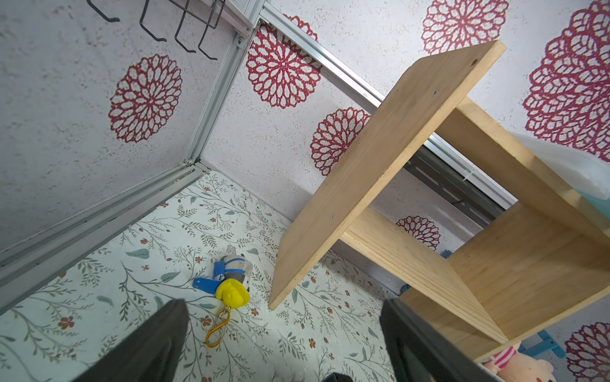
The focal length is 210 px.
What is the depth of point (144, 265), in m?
0.339
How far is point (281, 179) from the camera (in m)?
0.722
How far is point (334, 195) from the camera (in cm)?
44.2
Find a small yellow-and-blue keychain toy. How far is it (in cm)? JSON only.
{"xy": [227, 284], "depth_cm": 35.9}
